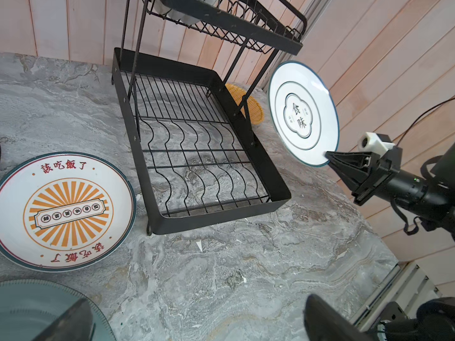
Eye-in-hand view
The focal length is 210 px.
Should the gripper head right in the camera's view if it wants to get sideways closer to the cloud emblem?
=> Yes.
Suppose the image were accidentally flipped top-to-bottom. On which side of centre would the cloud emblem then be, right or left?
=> Right.
